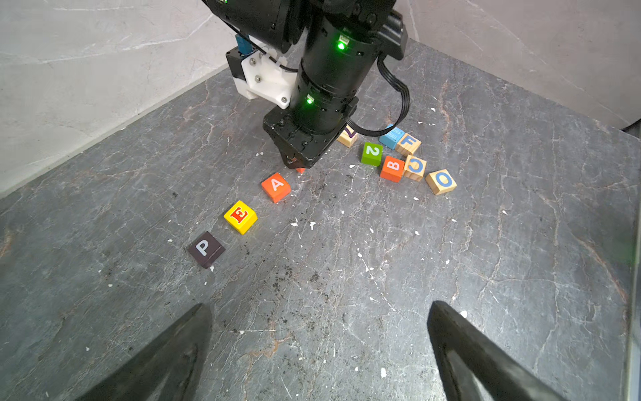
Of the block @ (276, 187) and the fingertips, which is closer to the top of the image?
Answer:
the block @ (276, 187)
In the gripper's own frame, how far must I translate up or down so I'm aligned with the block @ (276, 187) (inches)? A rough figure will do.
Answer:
2 inches down
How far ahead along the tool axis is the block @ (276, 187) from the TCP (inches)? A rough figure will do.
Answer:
approximately 9 inches
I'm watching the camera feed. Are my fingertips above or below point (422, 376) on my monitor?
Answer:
above
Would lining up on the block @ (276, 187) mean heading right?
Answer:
no
